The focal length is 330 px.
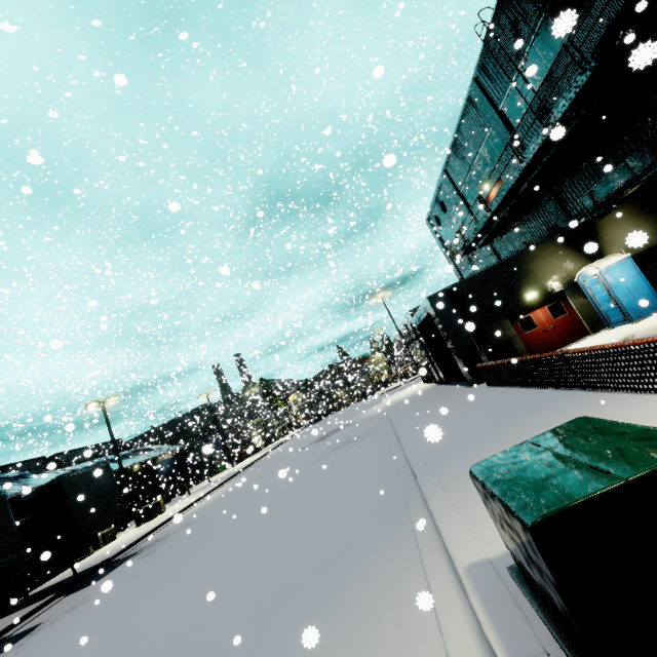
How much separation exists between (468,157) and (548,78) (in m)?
8.30

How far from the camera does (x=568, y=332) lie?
15.8 metres

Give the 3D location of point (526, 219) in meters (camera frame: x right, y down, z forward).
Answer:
(11.90, -6.58, 19.78)

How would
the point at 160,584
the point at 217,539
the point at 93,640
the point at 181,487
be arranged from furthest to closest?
1. the point at 181,487
2. the point at 217,539
3. the point at 160,584
4. the point at 93,640

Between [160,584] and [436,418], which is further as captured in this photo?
[436,418]

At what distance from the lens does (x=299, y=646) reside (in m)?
4.05

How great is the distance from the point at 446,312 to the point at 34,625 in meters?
19.9

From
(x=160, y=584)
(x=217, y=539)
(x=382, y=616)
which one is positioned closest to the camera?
(x=382, y=616)

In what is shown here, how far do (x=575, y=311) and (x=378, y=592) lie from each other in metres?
16.8

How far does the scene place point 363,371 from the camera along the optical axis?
76438 mm

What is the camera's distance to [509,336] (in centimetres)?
1606

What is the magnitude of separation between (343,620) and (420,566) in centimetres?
121

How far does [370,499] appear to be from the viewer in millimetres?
8016

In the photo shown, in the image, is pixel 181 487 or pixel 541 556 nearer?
pixel 541 556

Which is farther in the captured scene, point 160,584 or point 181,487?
point 181,487

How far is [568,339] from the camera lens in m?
15.8

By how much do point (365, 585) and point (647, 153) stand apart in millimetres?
14705

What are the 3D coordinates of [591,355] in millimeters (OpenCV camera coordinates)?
(5517, 570, 6883)

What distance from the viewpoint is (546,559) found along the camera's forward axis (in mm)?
1979

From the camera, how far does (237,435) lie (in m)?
57.1

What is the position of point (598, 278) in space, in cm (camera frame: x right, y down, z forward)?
(1173, -216, 1425)

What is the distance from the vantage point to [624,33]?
8.88 m

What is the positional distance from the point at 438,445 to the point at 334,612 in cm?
536
